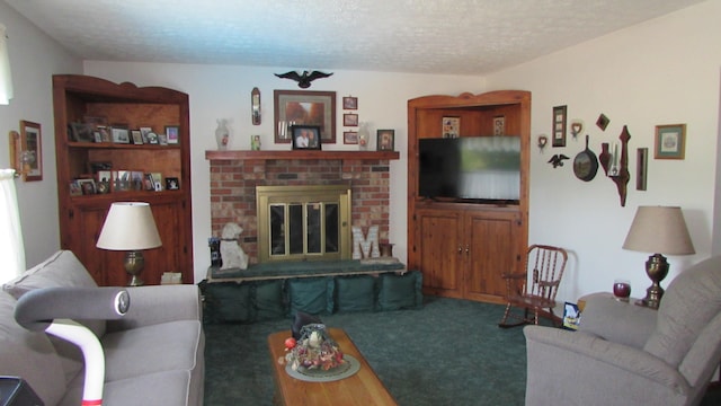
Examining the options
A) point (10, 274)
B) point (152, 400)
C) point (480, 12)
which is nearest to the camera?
point (152, 400)

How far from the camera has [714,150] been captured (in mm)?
3137

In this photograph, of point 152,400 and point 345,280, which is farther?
point 345,280

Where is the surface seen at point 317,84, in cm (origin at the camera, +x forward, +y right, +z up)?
(518, -46, 126)

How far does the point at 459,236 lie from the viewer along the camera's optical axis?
17.2 ft

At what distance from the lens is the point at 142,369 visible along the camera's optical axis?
7.62 ft

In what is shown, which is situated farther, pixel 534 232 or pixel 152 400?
pixel 534 232

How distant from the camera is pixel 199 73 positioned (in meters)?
4.90

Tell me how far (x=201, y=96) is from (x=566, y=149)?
139 inches

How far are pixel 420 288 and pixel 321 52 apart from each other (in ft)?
8.03

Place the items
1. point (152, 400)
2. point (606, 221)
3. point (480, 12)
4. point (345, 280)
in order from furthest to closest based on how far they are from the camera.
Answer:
point (345, 280) > point (606, 221) > point (480, 12) > point (152, 400)

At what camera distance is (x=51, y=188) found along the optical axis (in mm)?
3838

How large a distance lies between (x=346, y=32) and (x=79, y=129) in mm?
2456

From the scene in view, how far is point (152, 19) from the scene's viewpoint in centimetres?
336

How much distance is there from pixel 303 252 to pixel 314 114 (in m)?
1.46

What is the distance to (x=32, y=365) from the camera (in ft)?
6.06

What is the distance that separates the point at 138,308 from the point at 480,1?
110 inches

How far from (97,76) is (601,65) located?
179 inches

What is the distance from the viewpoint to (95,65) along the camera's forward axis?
15.4 feet

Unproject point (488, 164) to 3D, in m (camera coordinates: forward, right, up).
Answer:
(5.04, 1.31, 0.40)

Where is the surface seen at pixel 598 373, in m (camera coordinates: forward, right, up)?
(2.22, 1.08, -0.77)

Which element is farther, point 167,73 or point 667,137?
point 167,73

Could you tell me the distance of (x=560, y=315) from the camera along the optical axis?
4.43 meters
